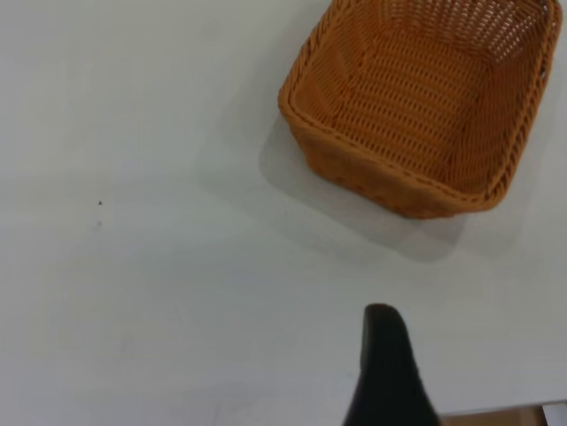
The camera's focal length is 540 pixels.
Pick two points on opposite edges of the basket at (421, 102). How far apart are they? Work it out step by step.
Physical size ≈ 22.1 cm
Edge pixels: (280, 109), (537, 109)
Apparent size = 537 - 280 = 257 px
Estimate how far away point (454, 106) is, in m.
0.566
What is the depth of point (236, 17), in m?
0.616
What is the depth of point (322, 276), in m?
0.473
